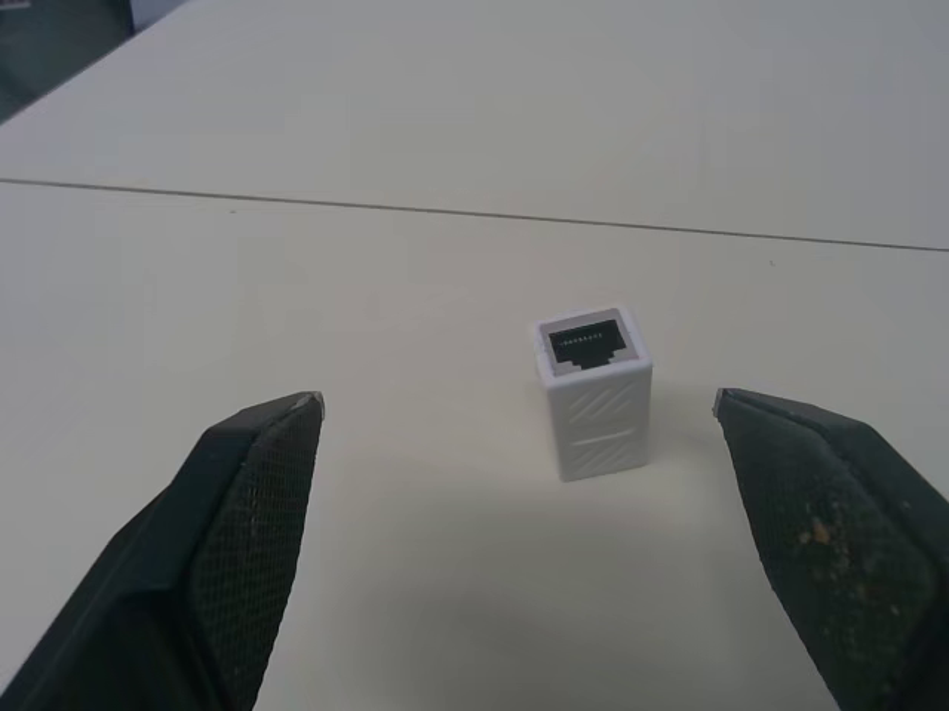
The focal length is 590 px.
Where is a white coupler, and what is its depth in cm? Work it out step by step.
Location: (593, 393)
Edge pixels: (548, 403), (651, 382)
Apparent size = sqrt((651 - 548)^2 + (403 - 382)^2) = 105 px
Actual size: about 2.2 cm
Distance from the camera = focal length * actual size / apparent size = 590 * 2.2 / 105 = 12.4 cm
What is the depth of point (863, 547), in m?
0.064
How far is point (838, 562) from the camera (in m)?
0.068
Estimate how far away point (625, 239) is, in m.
0.205
